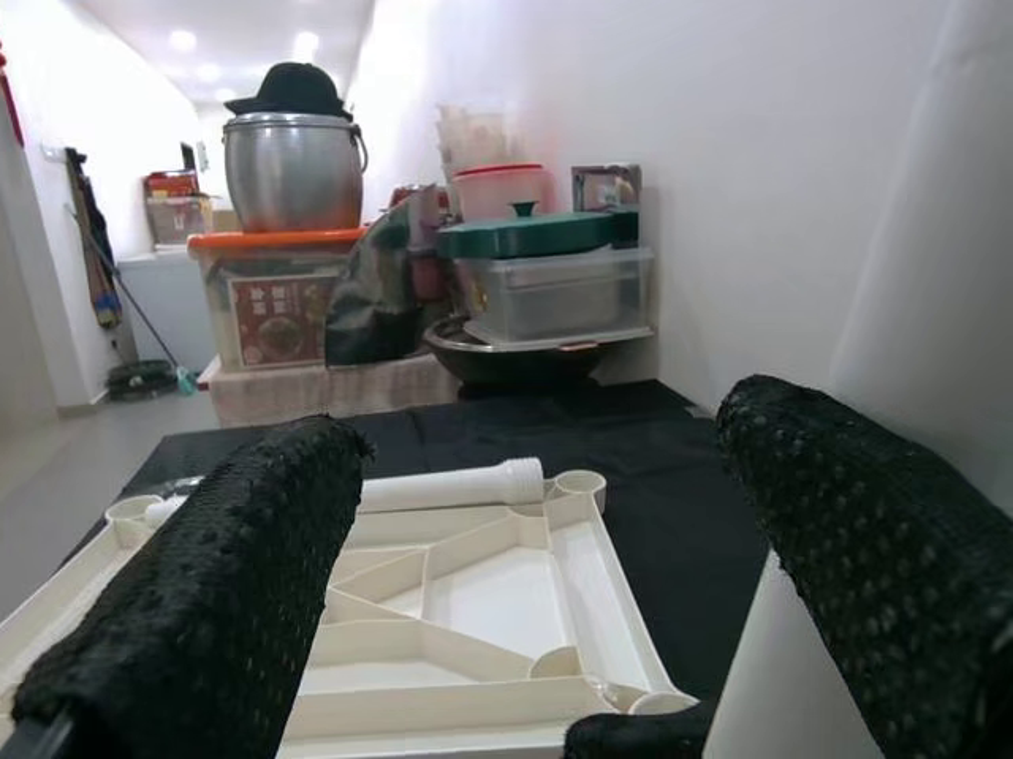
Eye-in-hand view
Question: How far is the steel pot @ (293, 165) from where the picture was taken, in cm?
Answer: Approximately 108 centimetres.

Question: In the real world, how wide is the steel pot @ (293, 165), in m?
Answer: Approximately 0.23 metres.

